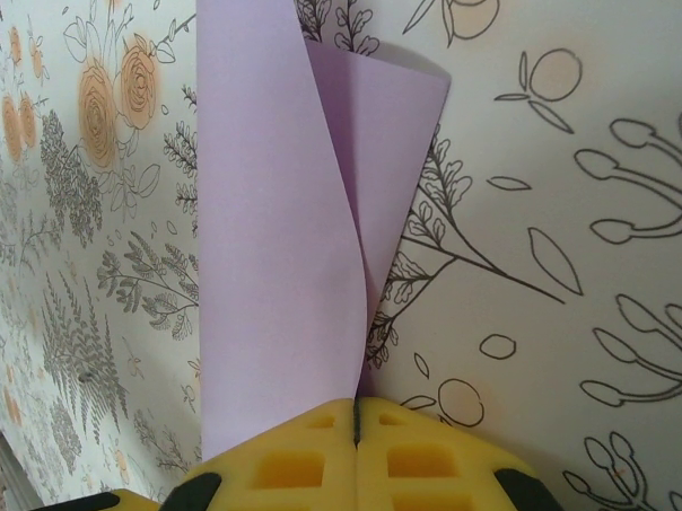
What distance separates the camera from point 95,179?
187mm

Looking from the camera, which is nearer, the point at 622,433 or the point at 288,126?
the point at 622,433

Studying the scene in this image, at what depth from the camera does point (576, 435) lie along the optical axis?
0.213 feet

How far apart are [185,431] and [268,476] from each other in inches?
4.27

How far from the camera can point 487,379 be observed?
0.074m

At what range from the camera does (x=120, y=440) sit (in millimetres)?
221

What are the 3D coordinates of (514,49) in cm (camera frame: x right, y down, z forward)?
(2.5, -3.0, 6.2)

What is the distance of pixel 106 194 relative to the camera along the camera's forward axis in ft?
0.593

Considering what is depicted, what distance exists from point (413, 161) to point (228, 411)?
7.8 centimetres

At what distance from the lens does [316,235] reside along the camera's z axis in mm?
87

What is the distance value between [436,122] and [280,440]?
2.29 inches

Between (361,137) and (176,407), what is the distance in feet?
0.438

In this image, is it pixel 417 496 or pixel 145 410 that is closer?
pixel 417 496

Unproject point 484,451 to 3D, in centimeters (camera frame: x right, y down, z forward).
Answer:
(2.2, 3.0, 6.7)

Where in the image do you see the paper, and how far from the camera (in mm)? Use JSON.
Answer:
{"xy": [274, 241], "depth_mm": 93}

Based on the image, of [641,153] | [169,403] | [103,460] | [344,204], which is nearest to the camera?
[641,153]

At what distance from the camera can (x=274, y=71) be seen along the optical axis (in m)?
0.086

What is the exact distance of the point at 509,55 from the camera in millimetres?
63
